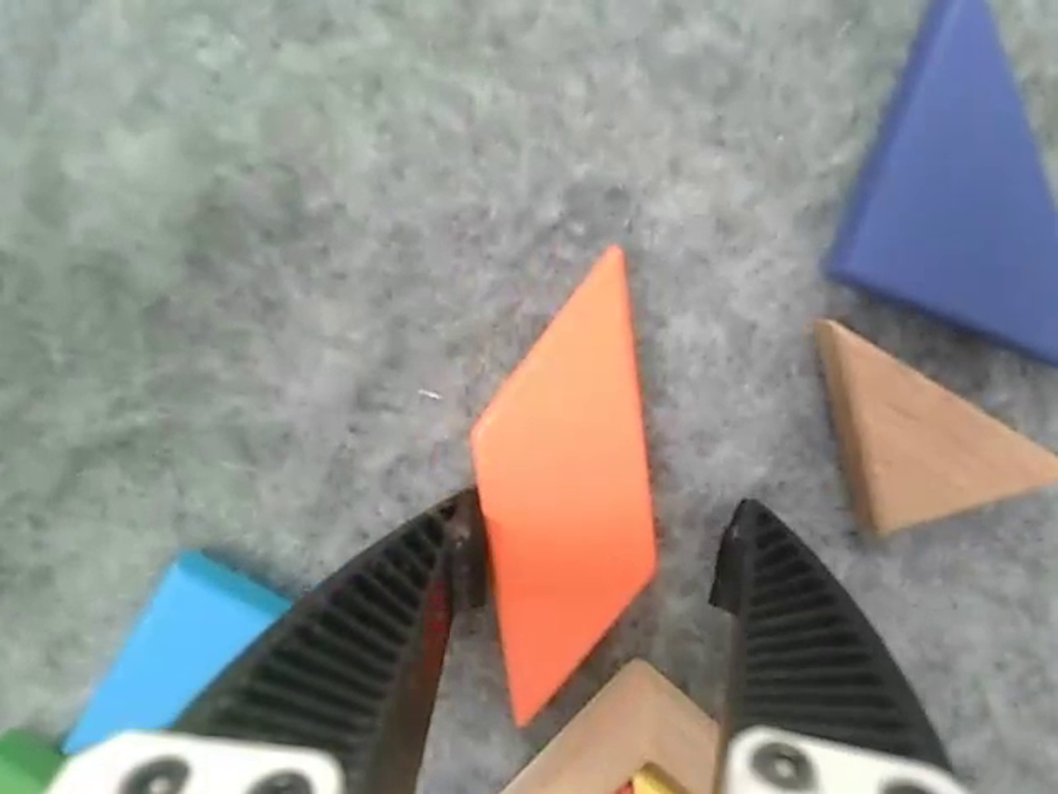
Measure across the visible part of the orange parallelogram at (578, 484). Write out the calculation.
Physical size ≈ 2.7 cm
Edge pixels: (479, 496), (650, 476)
Size in pixels = √((650 - 479)² + (496 - 476)²) = 172 px
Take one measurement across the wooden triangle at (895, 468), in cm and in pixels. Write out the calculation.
Physical size ≈ 2.5 cm
Edge pixels: (864, 521), (944, 388)
Size in pixels = √((944 - 864)² + (521 - 388)²) = 155 px
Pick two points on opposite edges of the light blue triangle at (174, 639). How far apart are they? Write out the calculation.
Physical size ≈ 3.9 cm
Edge pixels: (63, 750), (241, 574)
Size in pixels = √((241 - 63)² + (750 - 574)²) = 250 px
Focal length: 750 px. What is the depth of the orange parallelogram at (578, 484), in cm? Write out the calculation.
Depth = focal length × physical size / size in pixels = 750 × 2.7 / 172 = 11.8 cm
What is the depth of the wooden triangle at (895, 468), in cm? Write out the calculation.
Depth = focal length × physical size / size in pixels = 750 × 2.5 / 155 = 12.1 cm
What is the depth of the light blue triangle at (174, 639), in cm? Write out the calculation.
Depth = focal length × physical size / size in pixels = 750 × 3.9 / 250 = 11.7 cm
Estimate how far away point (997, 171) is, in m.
0.119
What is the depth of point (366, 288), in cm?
12.2
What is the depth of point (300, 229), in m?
0.120
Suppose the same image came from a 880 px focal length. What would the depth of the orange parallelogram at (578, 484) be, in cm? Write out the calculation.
Depth = focal length × physical size / size in pixels = 880 × 2.7 / 172 = 13.8 cm
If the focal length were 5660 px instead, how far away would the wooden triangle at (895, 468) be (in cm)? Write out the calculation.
Depth = focal length × physical size / size in pixels = 5660 × 2.5 / 155 = 91.3 cm
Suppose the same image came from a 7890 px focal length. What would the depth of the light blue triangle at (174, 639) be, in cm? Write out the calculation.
Depth = focal length × physical size / size in pixels = 7890 × 3.9 / 250 = 123.1 cm
